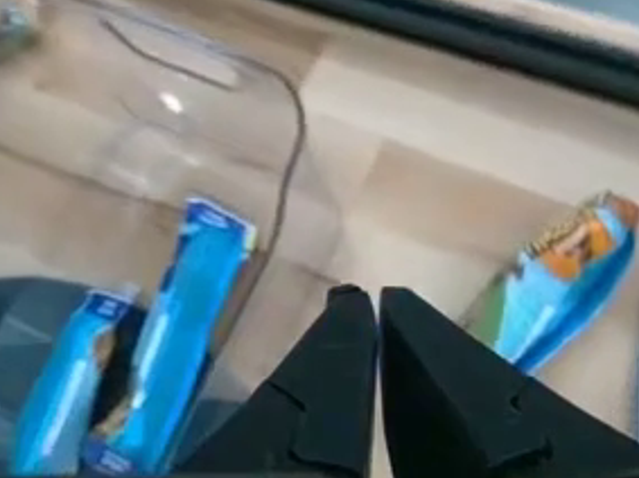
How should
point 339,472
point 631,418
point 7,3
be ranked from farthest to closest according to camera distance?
point 7,3, point 631,418, point 339,472

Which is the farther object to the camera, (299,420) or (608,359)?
(608,359)

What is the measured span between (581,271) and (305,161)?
14.4cm

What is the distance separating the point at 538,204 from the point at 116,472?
0.744ft

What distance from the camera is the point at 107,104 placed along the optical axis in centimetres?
41.7

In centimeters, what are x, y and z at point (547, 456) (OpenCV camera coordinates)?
(1.9, 1.8, 6.2)

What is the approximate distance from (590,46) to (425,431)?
29.8cm

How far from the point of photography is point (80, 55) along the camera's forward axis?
43.1cm

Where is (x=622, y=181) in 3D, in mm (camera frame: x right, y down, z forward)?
(135, -26, 328)

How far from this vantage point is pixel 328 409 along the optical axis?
69 millimetres

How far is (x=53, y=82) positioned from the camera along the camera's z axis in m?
0.431

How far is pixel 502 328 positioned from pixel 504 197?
67 mm

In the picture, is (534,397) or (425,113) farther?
(425,113)

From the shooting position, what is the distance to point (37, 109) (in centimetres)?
43.0

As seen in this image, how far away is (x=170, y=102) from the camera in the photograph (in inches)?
15.97

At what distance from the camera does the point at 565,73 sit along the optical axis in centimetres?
33.8

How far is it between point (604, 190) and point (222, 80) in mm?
205

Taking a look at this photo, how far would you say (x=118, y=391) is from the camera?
1.129ft

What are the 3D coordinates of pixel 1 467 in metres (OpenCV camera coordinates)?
(-0.160, 0.115, 0.372)

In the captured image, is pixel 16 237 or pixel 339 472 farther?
pixel 16 237

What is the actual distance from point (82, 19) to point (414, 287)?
0.858 ft

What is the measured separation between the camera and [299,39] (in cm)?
39.3

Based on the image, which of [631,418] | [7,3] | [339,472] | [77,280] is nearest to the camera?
[339,472]
